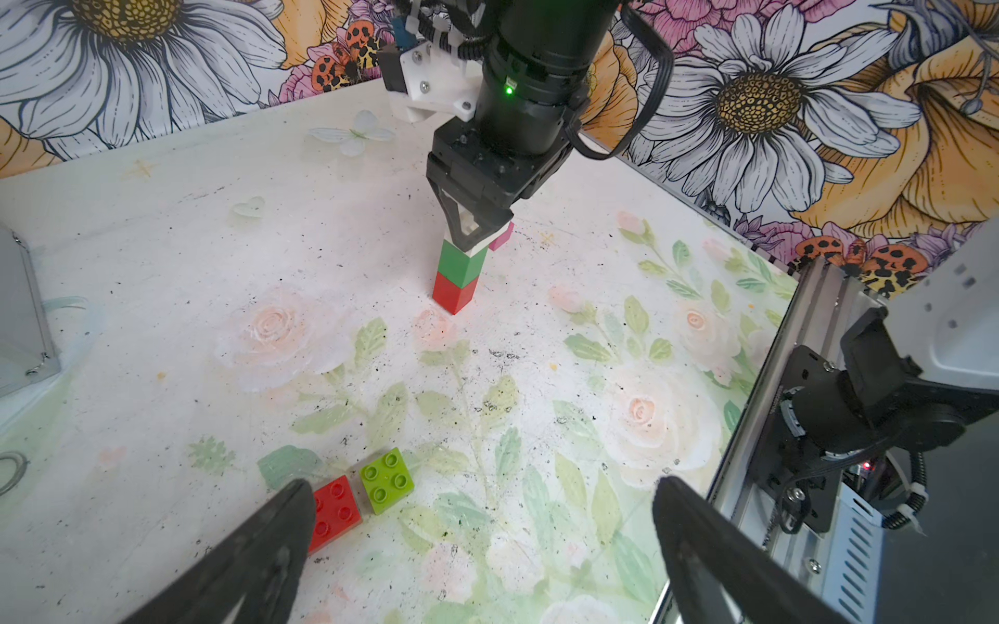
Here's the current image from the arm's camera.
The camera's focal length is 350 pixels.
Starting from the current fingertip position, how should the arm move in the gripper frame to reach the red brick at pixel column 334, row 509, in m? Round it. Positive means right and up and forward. [-0.11, -0.15, 0.10]
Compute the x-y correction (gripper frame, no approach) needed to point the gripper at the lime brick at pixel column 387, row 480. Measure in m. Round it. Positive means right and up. [-0.08, -0.14]
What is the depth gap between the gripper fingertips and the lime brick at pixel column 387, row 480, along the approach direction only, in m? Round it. 0.12
